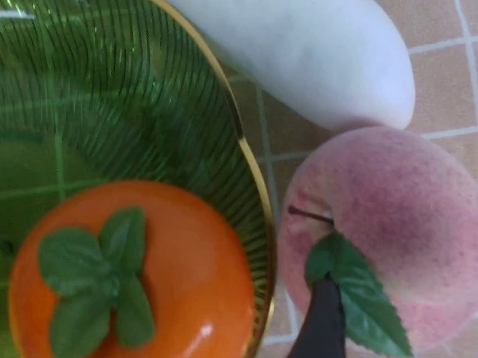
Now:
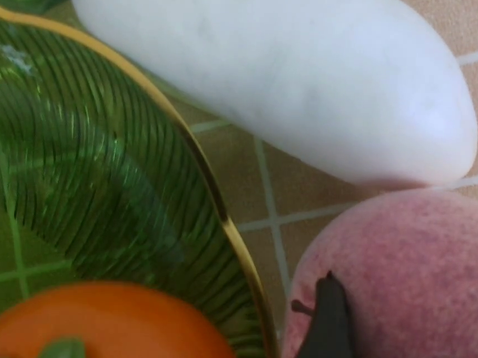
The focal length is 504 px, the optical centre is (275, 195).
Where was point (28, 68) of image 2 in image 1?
[90, 22]
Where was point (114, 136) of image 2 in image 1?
[154, 79]
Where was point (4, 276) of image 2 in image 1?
[48, 186]
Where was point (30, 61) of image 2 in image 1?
[93, 17]
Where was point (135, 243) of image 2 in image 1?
[159, 166]
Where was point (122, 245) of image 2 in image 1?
[149, 167]
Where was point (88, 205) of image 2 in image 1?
[123, 135]
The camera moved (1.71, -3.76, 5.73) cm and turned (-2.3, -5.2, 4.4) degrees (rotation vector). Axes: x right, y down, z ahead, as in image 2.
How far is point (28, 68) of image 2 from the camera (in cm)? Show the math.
Match in image 1: (90, 22)
Lens distortion: small
With the camera's turn undone = (90, 22) rotated by (2.3, 5.2, -4.4) degrees = (125, 17)
Shift in x = 125 - 28 = 97 px
Pixels from centre = 125 - 275 = -150 px
Depth = (focal length * move right - pixels from centre * move ahead) / shift = (504 * 1.71 - (-150) * 5.73) / 97 = (861.84 - (-859.5)) / 97 = 1721.34 / 97 = 17.7 cm
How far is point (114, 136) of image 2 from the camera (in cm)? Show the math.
Match in image 1: (154, 79)
Lens distortion: small
With the camera's turn undone = (154, 79) rotated by (2.3, 5.2, -4.4) degrees = (191, 68)
Shift in x = 191 - 114 = 77 px
Pixels from centre = 191 - 275 = -84 px
Depth = (focal length * move right - pixels from centre * move ahead) / shift = (504 * 1.71 - (-84) * 5.73) / 77 = (861.84 - (-481.32)) / 77 = 1343.16 / 77 = 17.4 cm
